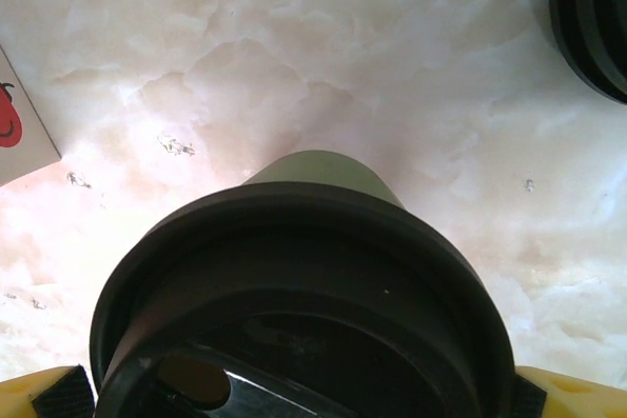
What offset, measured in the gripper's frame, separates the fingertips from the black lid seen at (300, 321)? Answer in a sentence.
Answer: Move the gripper 0.1 centimetres to the right, 3.0 centimetres up and 1.4 centimetres back.
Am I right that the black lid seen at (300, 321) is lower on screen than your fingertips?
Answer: No.
